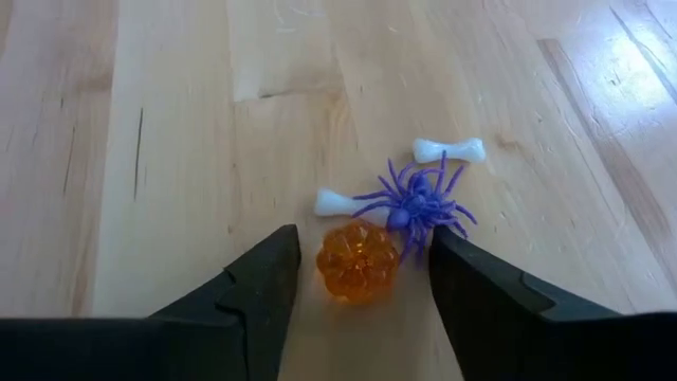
**If you slide a sheet of paper down over the printed photo from its top edge, which of the white bone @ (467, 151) or the purple spider gets hidden first?
[1] the purple spider
[2] the white bone**
[2] the white bone

**If a curtain were drawn across the photo starting from the right edge, would the white bone be hidden before the centre is?
[1] yes
[2] no**
[1] yes

